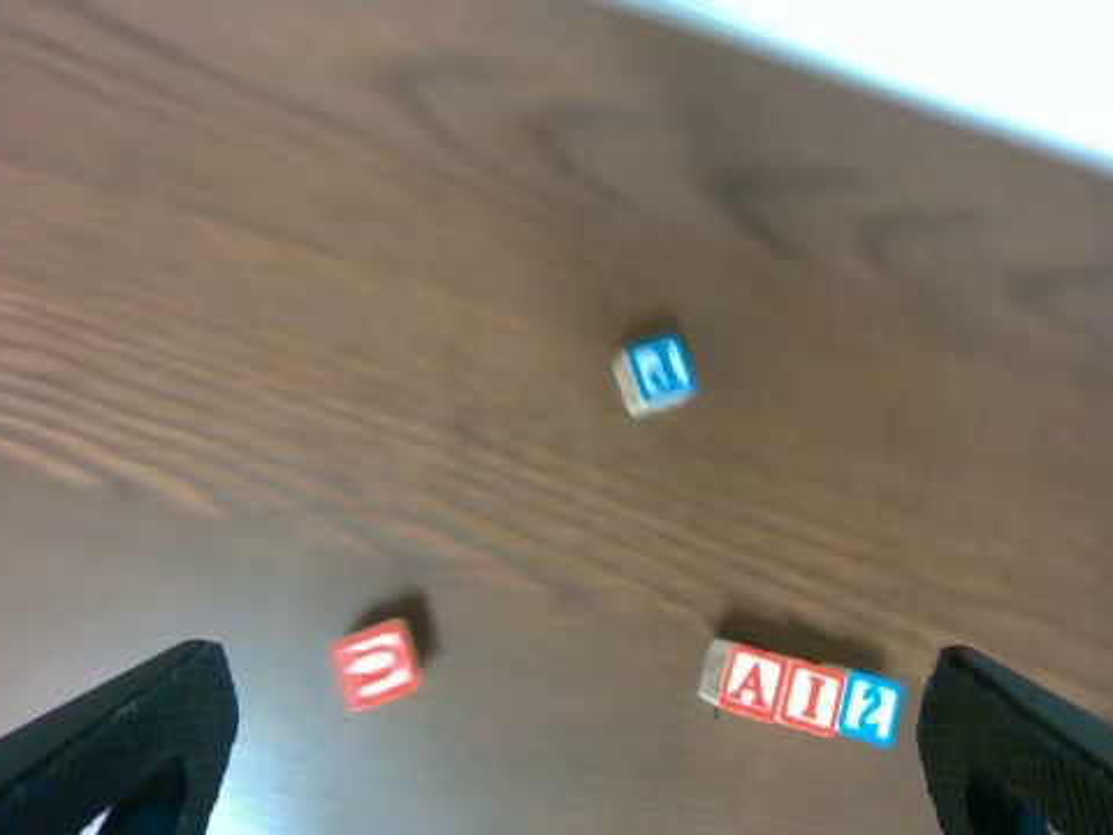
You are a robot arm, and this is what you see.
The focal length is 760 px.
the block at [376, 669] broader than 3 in No
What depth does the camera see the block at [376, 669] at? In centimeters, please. The block at [376, 669] is at a depth of 33.1 cm.
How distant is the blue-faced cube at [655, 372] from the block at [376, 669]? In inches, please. The segment joining the block at [376, 669] and the blue-faced cube at [655, 372] has a length of 7.5 in.
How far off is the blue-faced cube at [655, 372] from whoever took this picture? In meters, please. The estimated depth of the blue-faced cube at [655, 372] from the camera is 0.375 m.
